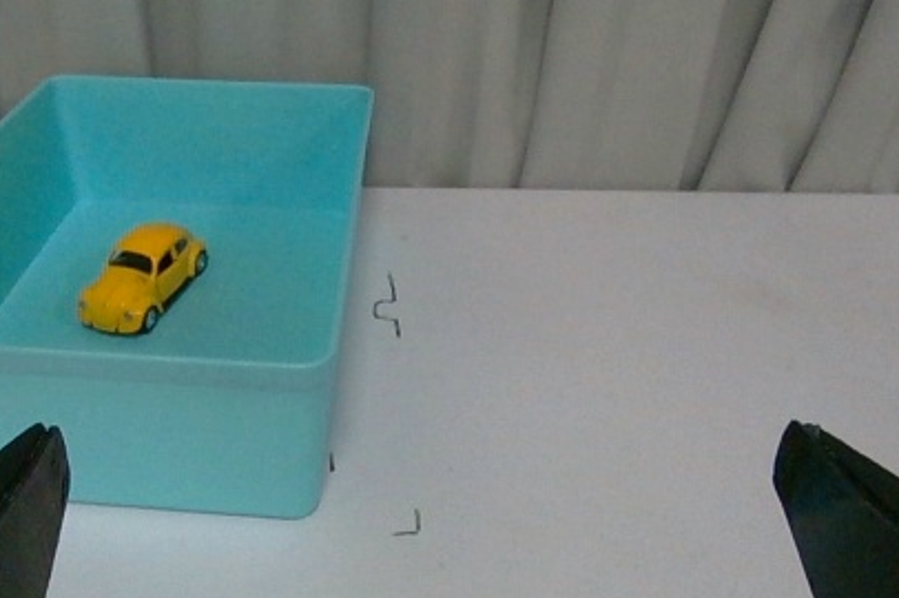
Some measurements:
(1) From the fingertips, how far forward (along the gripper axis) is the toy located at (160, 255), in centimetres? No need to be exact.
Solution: 37 centimetres
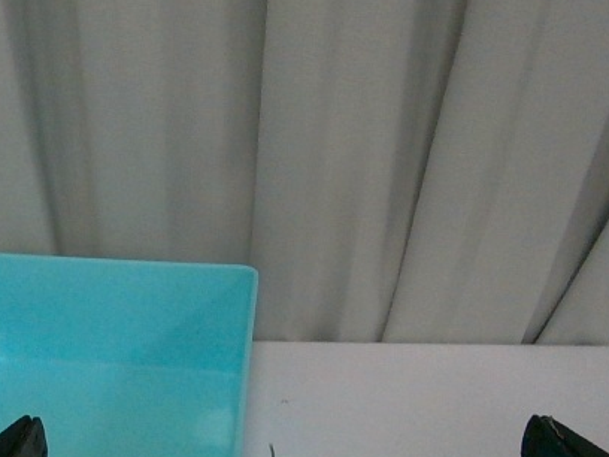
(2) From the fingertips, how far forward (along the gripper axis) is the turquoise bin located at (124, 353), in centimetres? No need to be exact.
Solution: 34 centimetres
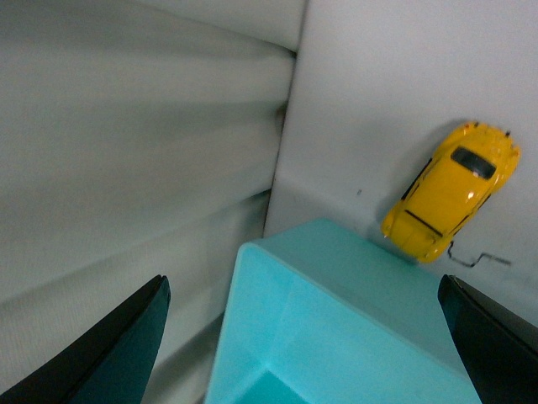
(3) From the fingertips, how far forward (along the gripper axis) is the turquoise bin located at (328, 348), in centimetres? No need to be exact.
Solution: 15 centimetres
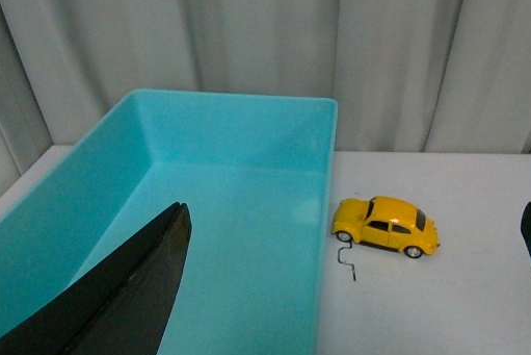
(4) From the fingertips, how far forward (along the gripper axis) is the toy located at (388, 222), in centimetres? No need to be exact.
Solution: 21 centimetres
